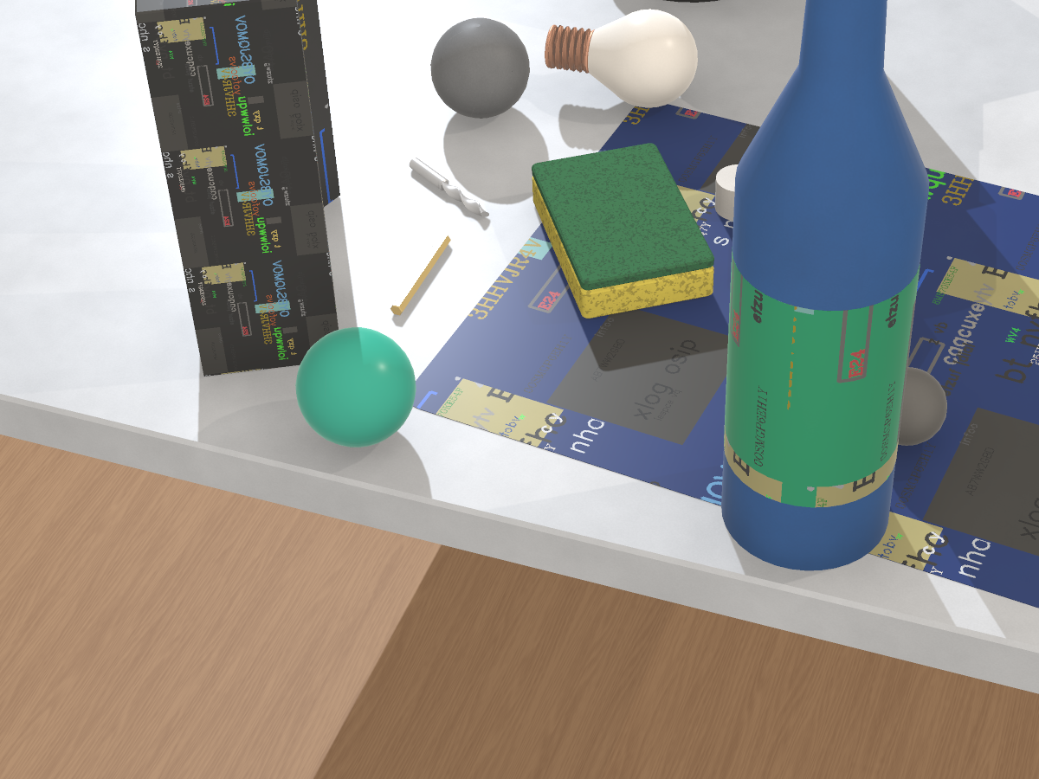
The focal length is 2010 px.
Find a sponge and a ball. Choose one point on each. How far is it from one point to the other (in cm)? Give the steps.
Sponge: pixel (622, 230), depth ≈ 103.9 cm
Ball: pixel (480, 67), depth ≈ 112.4 cm
Difference in the image plane ≈ 12.3 cm
Depth difference = 112.4 - 103.9 = 8.5 cm
Straight-line distance = √(difference in the image plane² + depth difference²) = √(12.3² + 8.5²) = 15.0 cm
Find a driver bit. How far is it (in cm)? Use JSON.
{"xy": [420, 274], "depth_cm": 104.9}
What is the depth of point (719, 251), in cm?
106.4
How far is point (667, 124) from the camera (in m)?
1.153
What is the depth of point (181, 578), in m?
2.042
